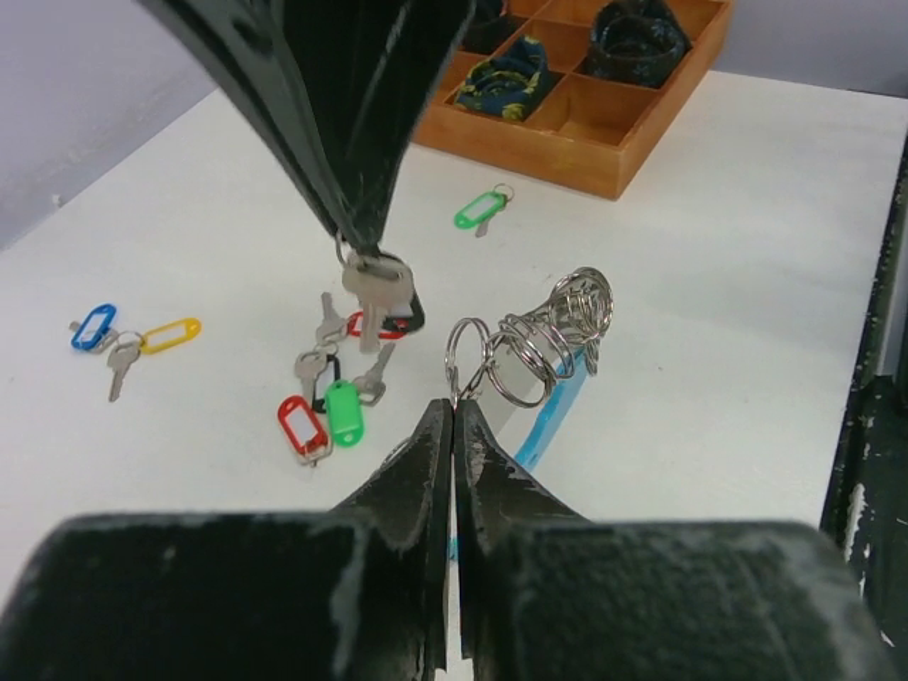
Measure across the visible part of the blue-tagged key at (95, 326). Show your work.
Real size ≈ 4.6 cm
Opposite edges: (78, 349), (111, 305)
Apparent size = √((111 - 78)² + (349 - 305)²) = 55 px
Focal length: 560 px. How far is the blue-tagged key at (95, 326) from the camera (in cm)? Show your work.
Depth = focal length × real size / apparent size = 560 × 4.6 / 55 = 46.8 cm
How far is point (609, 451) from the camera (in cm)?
33.2
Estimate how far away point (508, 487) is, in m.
0.088
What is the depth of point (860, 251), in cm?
39.6
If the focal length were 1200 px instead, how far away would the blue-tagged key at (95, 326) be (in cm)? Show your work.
Depth = focal length × real size / apparent size = 1200 × 4.6 / 55 = 100.4 cm
